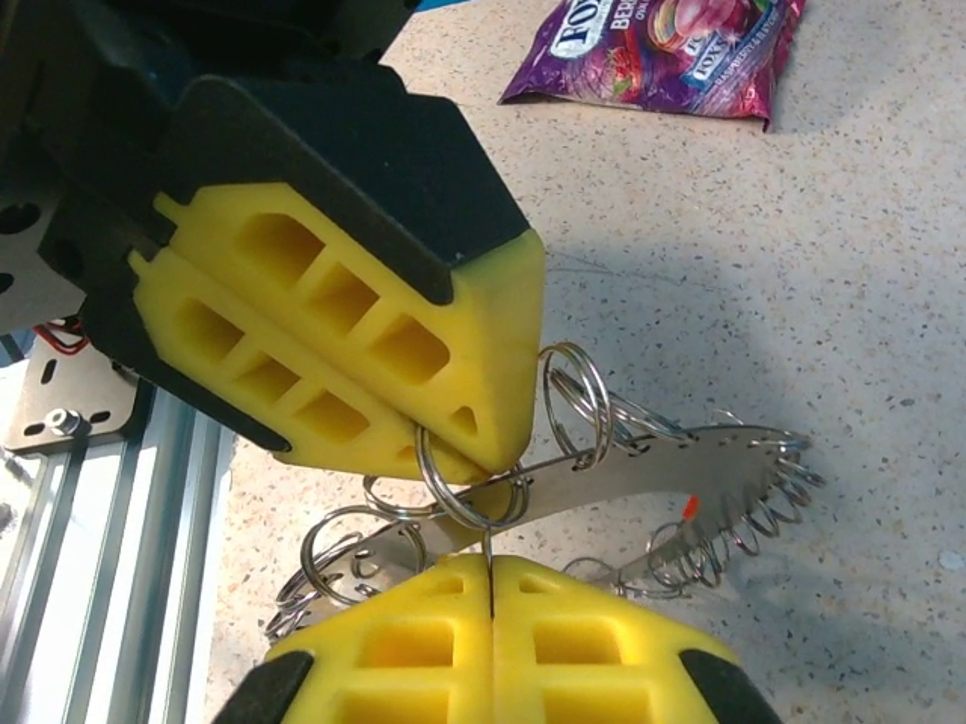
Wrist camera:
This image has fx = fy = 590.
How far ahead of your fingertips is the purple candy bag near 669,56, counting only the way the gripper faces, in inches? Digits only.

12.8

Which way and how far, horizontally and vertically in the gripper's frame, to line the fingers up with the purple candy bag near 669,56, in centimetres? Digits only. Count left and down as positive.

-10.6, -8.4

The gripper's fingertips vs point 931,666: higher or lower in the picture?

higher

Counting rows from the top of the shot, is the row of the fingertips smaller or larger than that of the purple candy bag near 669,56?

larger

